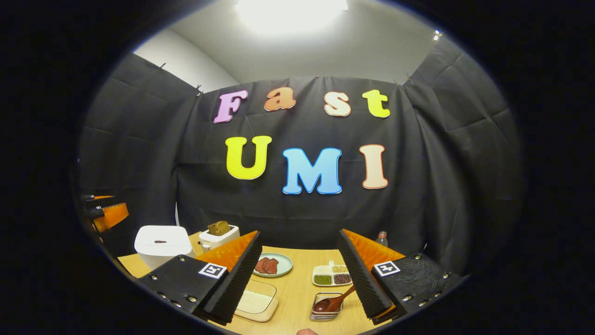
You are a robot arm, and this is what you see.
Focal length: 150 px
[request] The point at (x=336, y=253) or the plate at pixel (x=286, y=265): which one is farther away from the camera? Format: JSON
[reply] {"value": "point at (x=336, y=253)"}
[request] What distance separates the point at (x=345, y=103) from the camera, in metres? Format: JSON
[reply] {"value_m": 0.950}
[request] Which has the lower depth value, the point at (x=416, y=157) or the point at (x=272, y=256)? Format: JSON
[reply] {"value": "point at (x=272, y=256)"}
[request] How far away does the point at (x=207, y=215) sit from the point where this was shot, in metres? Format: JSON
[reply] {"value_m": 0.848}
[request] How far is the point at (x=330, y=174) from me, looking through this camera, in metres? Format: JSON
[reply] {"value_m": 0.871}
[request] Tell me the distance from the viewpoint to the point at (x=207, y=176). Report lengths in metres. Format: JSON
[reply] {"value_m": 0.888}
